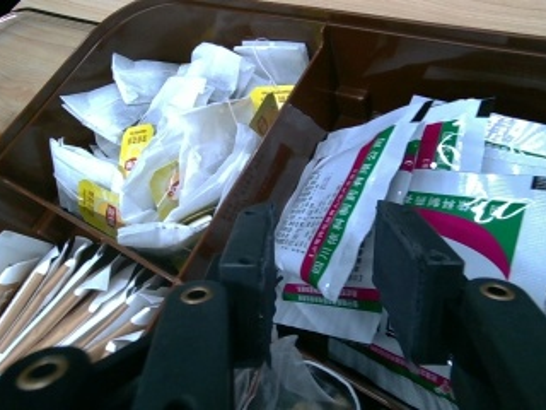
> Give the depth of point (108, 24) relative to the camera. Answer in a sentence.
In this image, the depth of point (108, 24) is roughly 20.7cm.
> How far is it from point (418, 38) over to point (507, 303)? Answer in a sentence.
The estimated distance from point (507, 303) to point (418, 38) is 11.7cm.
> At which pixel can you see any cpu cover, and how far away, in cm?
I don't see any cpu cover in this image.
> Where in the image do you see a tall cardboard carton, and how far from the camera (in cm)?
I can't spot any tall cardboard carton.
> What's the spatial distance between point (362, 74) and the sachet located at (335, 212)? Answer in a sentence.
A straight line from point (362, 74) to the sachet located at (335, 212) would be 7.9cm long.
